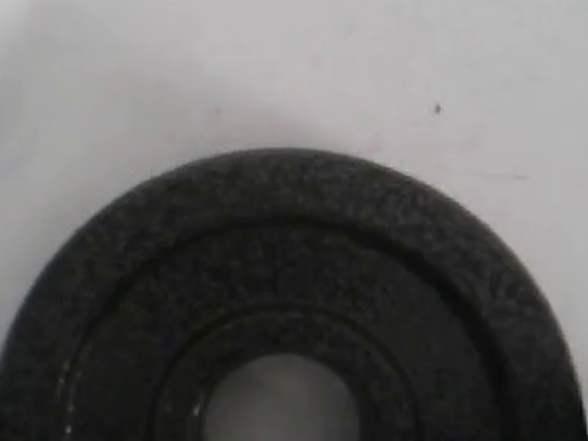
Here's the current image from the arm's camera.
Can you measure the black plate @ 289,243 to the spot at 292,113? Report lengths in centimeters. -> approximately 2.6cm
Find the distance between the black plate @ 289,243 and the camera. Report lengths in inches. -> approximately 4.8in
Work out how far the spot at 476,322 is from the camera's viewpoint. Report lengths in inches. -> approximately 4.8in
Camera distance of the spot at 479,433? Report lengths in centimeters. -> approximately 12.1cm
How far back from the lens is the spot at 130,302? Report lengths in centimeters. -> approximately 12.1cm
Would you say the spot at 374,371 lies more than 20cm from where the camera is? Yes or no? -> no
